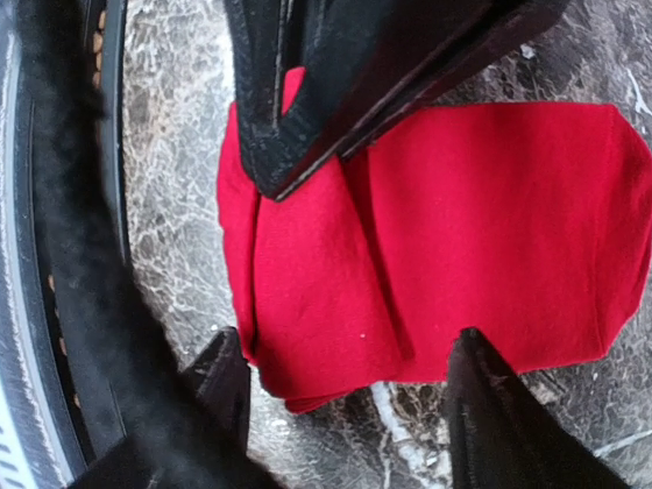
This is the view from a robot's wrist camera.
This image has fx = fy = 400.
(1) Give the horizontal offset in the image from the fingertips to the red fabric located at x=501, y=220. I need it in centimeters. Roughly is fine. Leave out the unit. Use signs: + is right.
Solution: 4
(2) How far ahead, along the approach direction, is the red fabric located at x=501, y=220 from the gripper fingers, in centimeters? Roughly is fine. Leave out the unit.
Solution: 4
